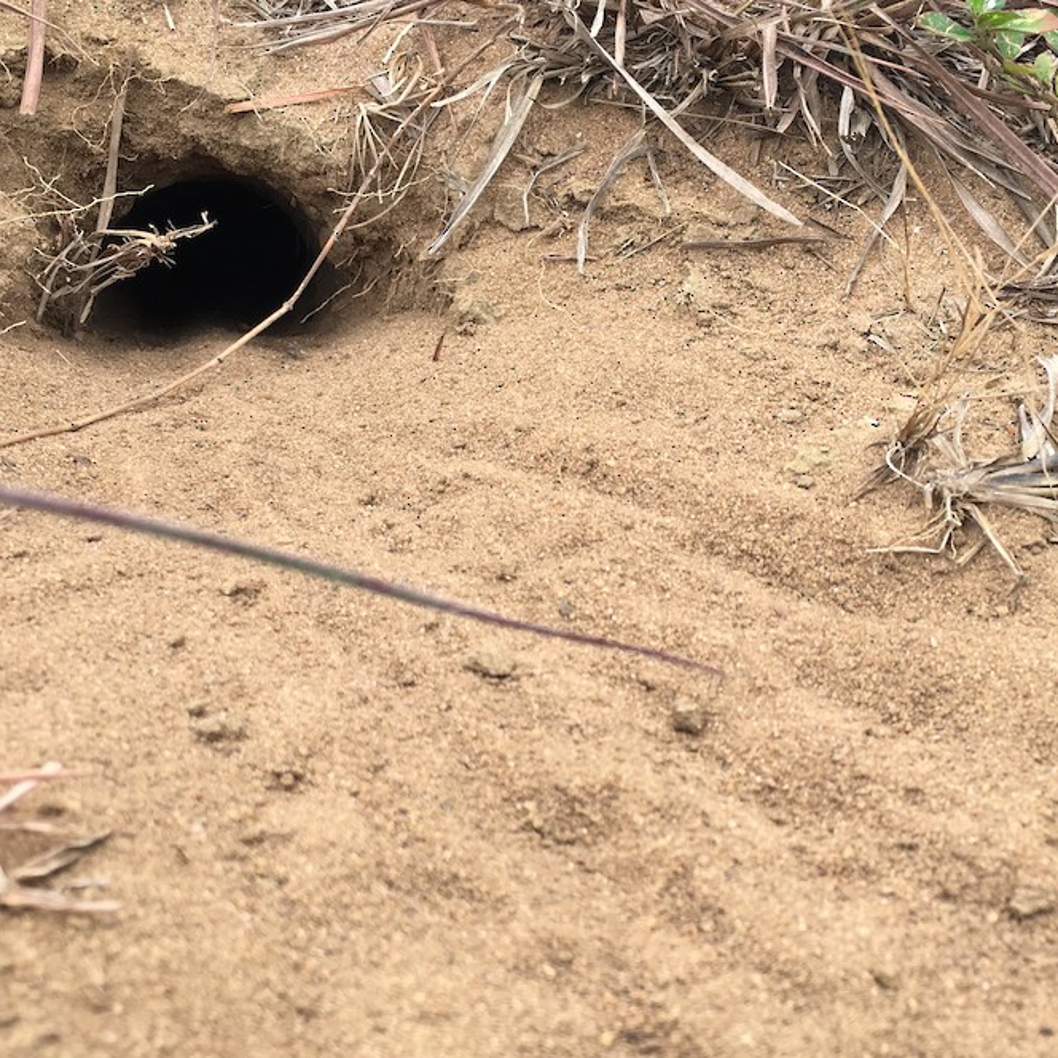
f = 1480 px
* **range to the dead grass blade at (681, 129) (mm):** 357
